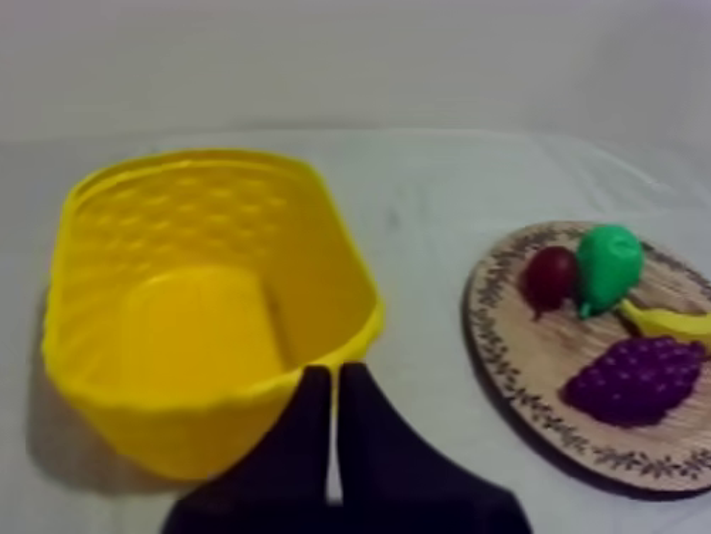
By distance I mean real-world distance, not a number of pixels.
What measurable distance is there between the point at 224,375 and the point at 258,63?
0.412 metres

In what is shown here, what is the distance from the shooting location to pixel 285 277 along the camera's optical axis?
0.449 metres

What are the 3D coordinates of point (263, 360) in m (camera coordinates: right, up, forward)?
(-0.070, -0.070, 0.409)

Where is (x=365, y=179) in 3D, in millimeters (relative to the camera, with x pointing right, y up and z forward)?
(12, 99, 617)

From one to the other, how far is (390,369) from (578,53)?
566 millimetres

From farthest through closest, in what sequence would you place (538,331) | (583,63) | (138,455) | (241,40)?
(583,63) > (241,40) > (538,331) > (138,455)

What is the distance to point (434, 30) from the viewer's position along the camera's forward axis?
65.4cm

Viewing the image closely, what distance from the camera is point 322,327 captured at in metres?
0.392

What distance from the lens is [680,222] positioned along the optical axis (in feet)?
2.094

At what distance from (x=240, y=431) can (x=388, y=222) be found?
0.331m

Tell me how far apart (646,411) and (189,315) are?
373 millimetres

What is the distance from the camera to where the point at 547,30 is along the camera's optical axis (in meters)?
0.677

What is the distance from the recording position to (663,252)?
563mm

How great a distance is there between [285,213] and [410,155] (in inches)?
10.89

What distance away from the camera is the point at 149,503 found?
31.1cm

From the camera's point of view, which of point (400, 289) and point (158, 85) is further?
point (158, 85)

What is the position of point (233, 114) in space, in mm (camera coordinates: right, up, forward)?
(-154, 195, 669)

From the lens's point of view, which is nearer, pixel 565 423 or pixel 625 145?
pixel 565 423

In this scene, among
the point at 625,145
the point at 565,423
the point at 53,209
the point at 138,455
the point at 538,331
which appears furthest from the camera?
the point at 625,145

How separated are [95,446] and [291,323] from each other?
17.9 centimetres

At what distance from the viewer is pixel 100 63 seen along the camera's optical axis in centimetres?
58.9

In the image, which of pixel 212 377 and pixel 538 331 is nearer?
pixel 212 377

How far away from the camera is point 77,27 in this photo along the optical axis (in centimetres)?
55.4
